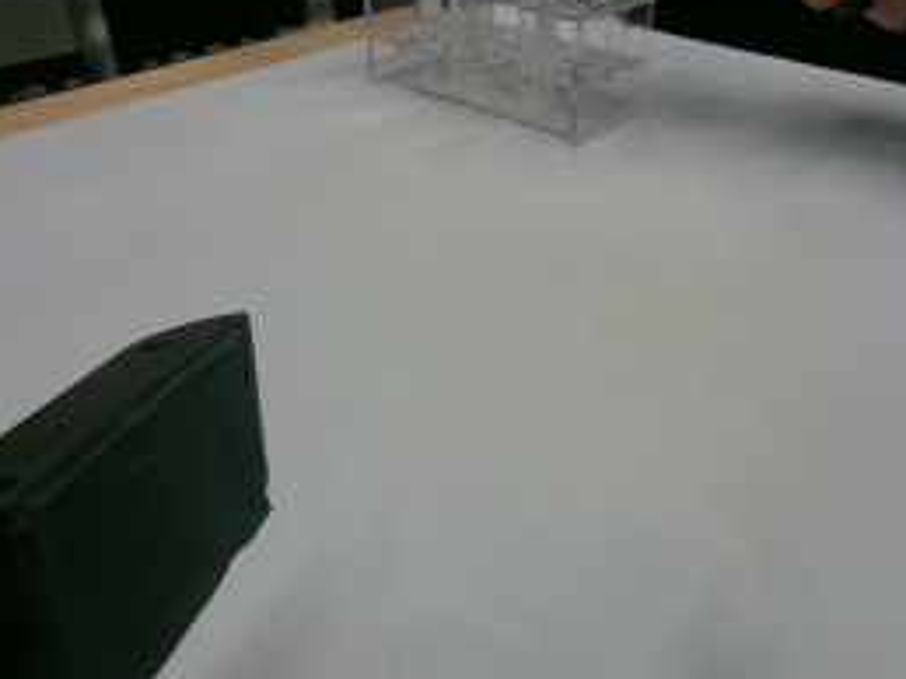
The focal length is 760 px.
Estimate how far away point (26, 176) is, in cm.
34.9
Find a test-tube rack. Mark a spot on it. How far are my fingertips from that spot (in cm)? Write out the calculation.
Where the fingertips would meet: pixel (627, 366), depth ≈ 11.4 cm
Test-tube rack: pixel (529, 57), depth ≈ 42.5 cm
Ahead = object depth - fingertip depth = 42.5 - 11.4 = 31.1 cm
Right of the fingertips ≈ -2.8 cm
Down from the fingertips ≈ -15.2 cm
Straight-line distance = sqrt(ahead^2 + right^2 + down^2) = sqrt(31.1^2 + (-2.8)^2 + (-15.2)^2) = 34.7 cm
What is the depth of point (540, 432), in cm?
23.7
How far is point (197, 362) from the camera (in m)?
0.076
